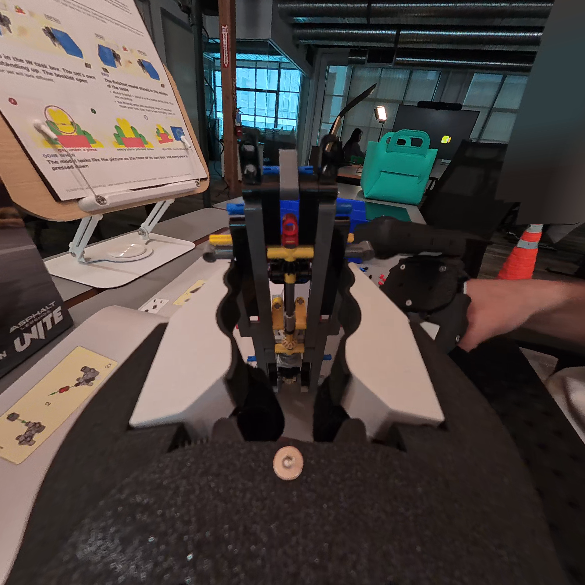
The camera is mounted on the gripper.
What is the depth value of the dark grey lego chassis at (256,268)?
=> about 0.12 m
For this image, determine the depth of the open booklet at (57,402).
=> about 0.21 m
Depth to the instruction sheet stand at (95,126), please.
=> about 0.33 m
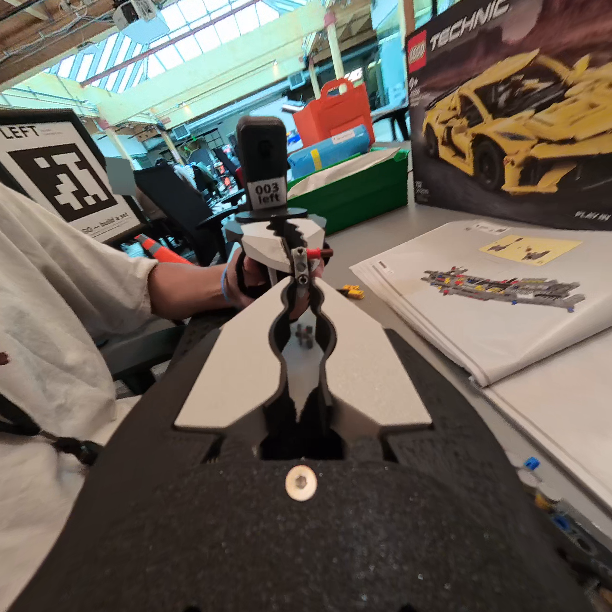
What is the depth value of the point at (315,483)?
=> about 0.05 m
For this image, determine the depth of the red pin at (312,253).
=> about 0.15 m
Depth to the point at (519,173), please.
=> about 0.33 m
